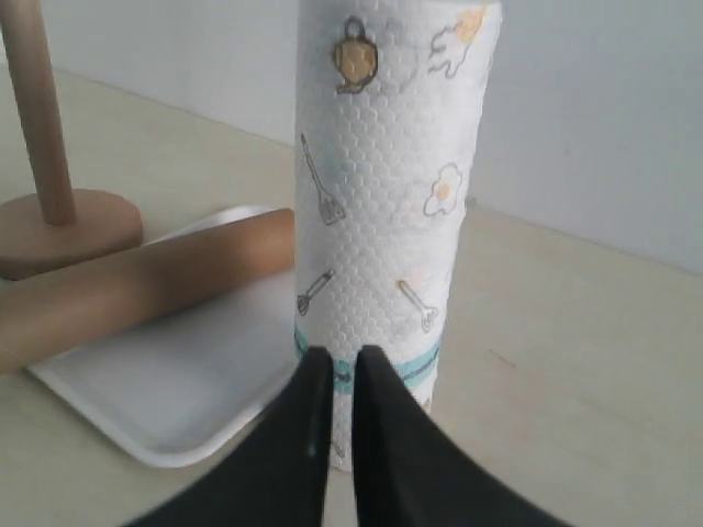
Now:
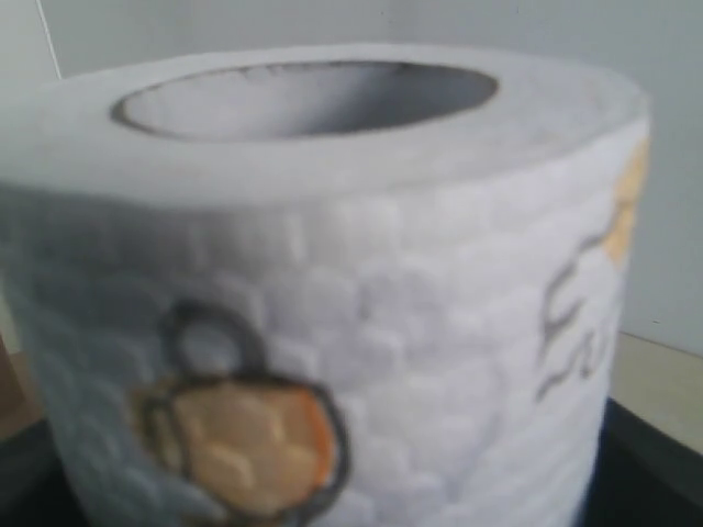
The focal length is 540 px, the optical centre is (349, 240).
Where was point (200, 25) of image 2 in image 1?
out of view
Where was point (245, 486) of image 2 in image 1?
moved
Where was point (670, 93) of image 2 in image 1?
[547, 55]
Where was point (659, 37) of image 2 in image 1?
[545, 17]
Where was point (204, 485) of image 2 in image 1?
moved
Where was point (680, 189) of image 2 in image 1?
[545, 121]
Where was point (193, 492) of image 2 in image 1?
moved
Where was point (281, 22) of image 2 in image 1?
out of view
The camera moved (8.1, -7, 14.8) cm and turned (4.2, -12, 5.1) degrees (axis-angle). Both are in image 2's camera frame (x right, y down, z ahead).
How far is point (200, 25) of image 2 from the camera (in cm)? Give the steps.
Match in image 1: out of view, so can't triangulate
Depth ≈ 60.3 cm
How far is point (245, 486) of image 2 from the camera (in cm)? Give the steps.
Match in image 1: it moved, so can't triangulate
Depth ≈ 5.8 cm
